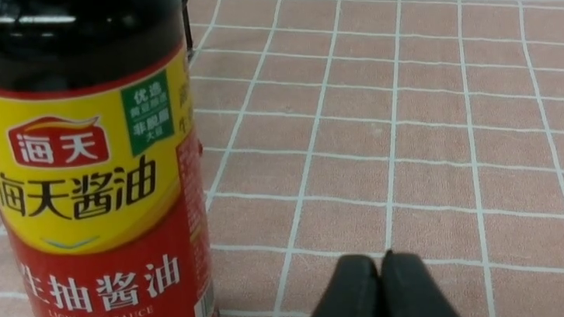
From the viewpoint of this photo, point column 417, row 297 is 96 mm away.
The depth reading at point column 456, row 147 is 428 mm.
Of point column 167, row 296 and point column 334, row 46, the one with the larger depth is point column 334, row 46.
